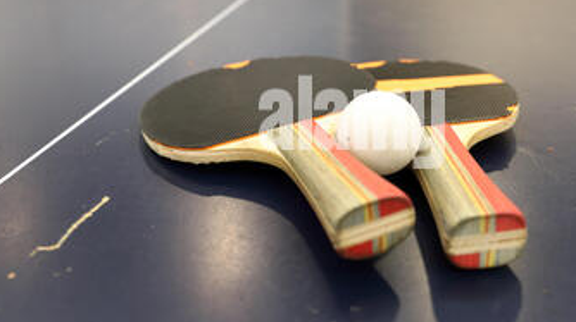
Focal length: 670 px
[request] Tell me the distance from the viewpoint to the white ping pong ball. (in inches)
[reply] The white ping pong ball lies at roughly 12.4 inches from the camera.
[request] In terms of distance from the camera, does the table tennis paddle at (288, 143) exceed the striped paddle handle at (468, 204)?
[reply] yes
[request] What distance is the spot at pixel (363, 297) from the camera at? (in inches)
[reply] Seen from the camera, the spot at pixel (363, 297) lies at a depth of 10.4 inches.
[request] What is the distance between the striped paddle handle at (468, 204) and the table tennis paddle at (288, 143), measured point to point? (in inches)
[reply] The estimated distance from the table tennis paddle at (288, 143) to the striped paddle handle at (468, 204) is 4.0 inches.
